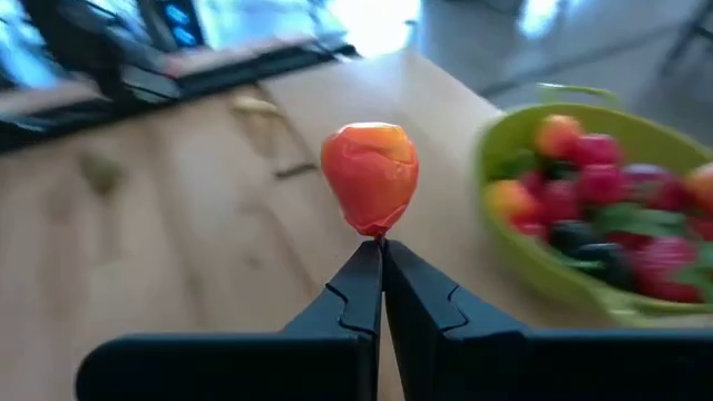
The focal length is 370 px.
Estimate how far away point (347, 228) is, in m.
0.449
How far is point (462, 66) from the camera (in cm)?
233.7
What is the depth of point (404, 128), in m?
0.347
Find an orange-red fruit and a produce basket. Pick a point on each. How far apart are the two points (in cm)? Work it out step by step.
Orange-red fruit: pixel (560, 129), depth ~ 23.9 cm
Produce basket: pixel (652, 144), depth ~ 23.9 cm
Gap across the image ~ 6.2 cm
Depth gap = 23.9 - 23.9 = 0.0 cm
Total distance = sqrt(gap across the image**2 + depth gap**2) = sqrt(6.2**2 + 0.0**2) = 6.2 cm
